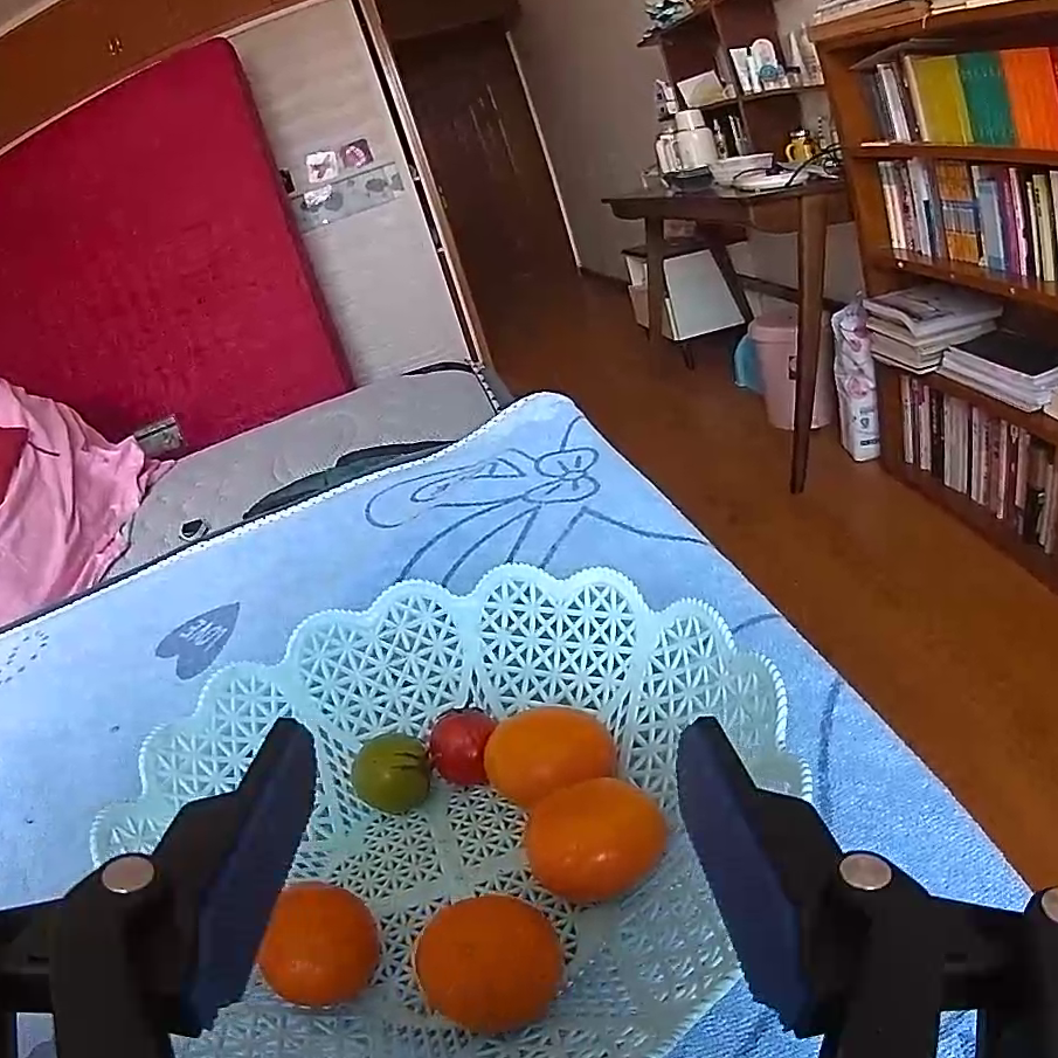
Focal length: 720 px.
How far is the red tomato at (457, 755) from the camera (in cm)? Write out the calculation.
True size: about 2.7 cm
Edges: (453, 781), (466, 709)
Size in the image = sqrt((466 - 453)^2 + (781 - 709)^2) = 73 px
Distance from the camera = focal length * true size / size in the image = 720 * 2.7 / 73 = 26.6 cm
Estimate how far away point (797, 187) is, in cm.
137.7
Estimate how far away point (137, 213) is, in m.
2.555
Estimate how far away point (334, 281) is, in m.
3.080
